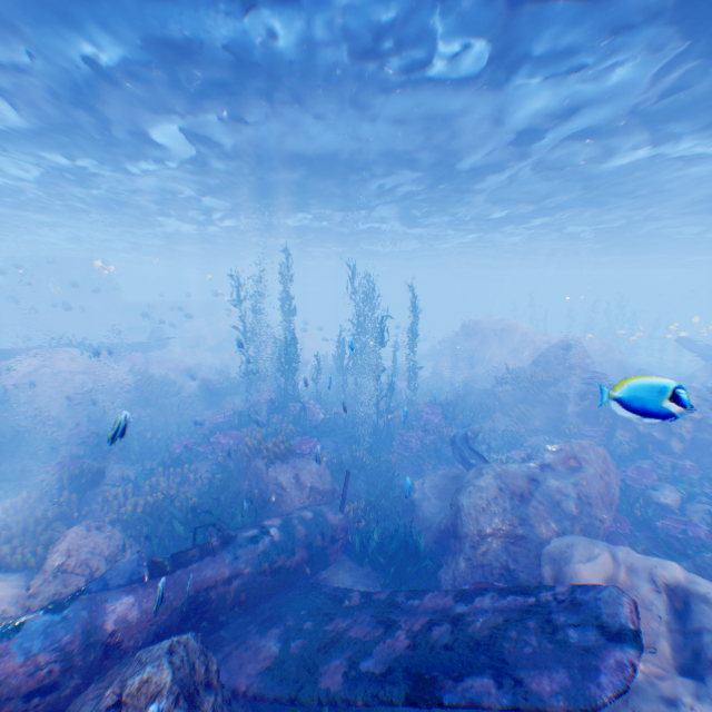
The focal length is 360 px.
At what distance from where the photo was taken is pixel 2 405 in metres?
15.5

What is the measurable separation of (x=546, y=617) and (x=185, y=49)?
46.6ft

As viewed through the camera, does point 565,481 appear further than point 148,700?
Yes

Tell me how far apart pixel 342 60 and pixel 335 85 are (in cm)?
112

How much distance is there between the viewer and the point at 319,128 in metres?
13.5

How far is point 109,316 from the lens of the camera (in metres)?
39.2

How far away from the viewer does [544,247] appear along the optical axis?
37562mm

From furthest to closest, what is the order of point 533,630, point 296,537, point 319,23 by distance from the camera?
point 319,23, point 296,537, point 533,630

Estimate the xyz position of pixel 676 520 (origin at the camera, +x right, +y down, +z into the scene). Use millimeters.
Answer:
(8227, 4206, 9125)

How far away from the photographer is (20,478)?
1156cm

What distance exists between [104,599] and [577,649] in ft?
20.2

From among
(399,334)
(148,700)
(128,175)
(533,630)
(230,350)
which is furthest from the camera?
(399,334)

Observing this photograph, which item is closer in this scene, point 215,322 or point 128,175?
point 128,175

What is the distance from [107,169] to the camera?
17.9 m

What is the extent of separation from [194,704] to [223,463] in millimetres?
9039

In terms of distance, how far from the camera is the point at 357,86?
35.7 feet

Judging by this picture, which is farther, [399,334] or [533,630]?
[399,334]

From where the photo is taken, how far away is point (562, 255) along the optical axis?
42500 millimetres

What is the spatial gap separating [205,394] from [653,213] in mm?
31679

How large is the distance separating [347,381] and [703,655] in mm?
22776

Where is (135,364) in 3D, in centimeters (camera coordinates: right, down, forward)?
(-1364, 52, 2198)

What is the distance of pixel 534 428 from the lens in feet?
52.0

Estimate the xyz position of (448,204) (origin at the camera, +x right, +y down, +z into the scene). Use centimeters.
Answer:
(595, -972, 2280)
